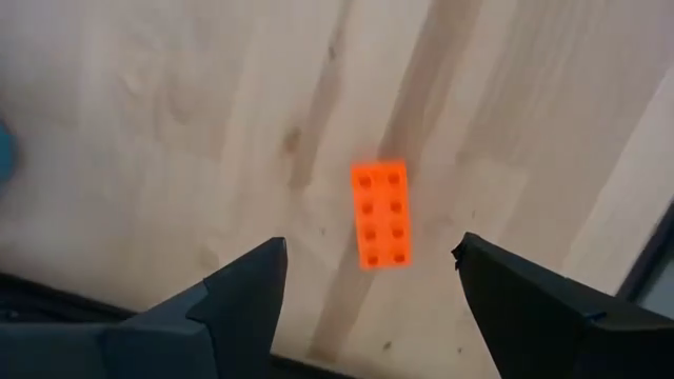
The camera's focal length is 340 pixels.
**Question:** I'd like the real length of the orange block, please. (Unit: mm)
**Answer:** 67

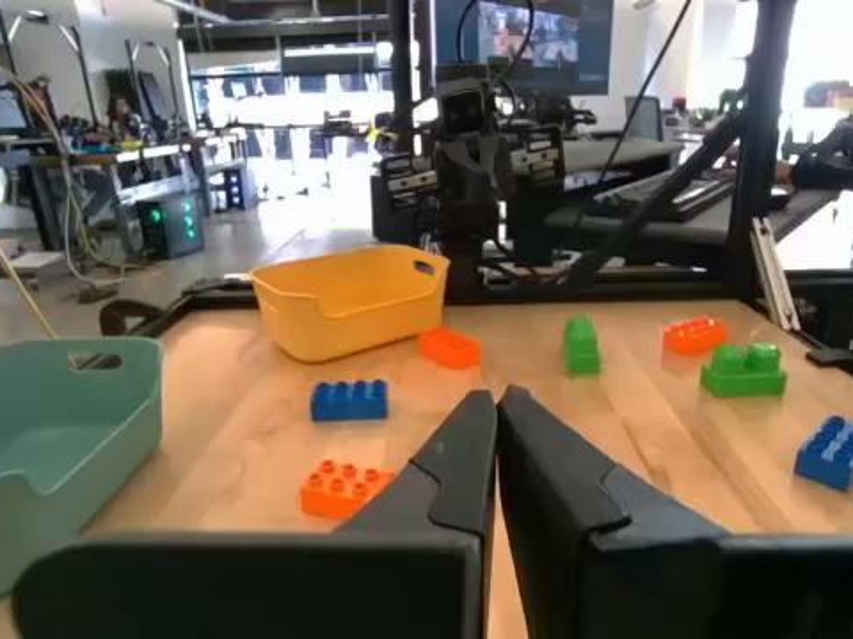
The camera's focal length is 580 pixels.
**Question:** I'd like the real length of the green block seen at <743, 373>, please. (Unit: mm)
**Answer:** 64

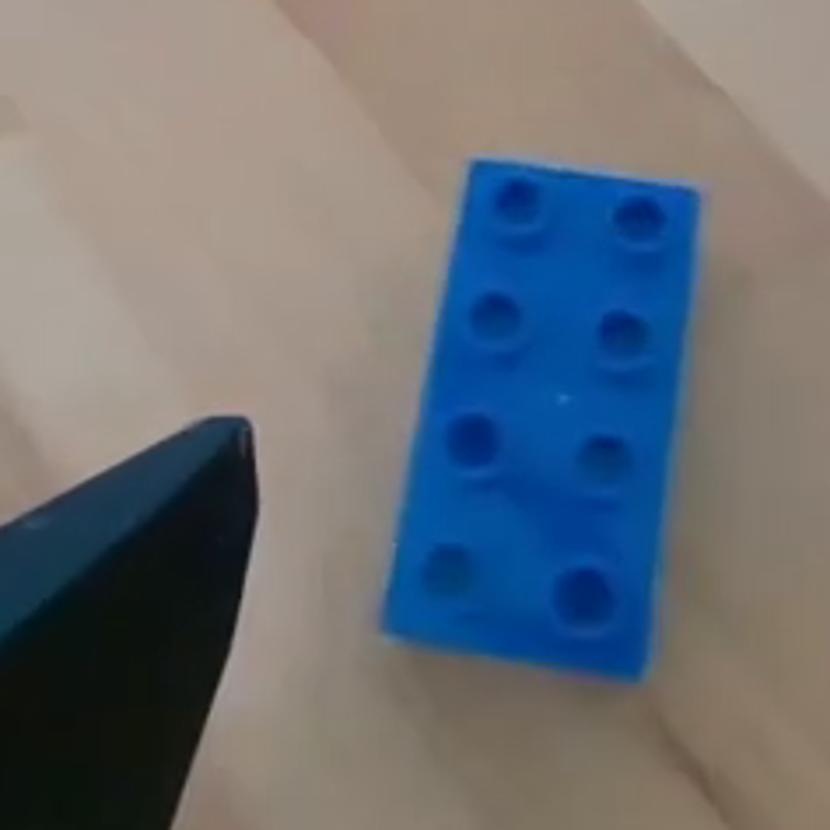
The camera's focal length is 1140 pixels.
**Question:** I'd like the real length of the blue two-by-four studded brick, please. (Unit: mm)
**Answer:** 62

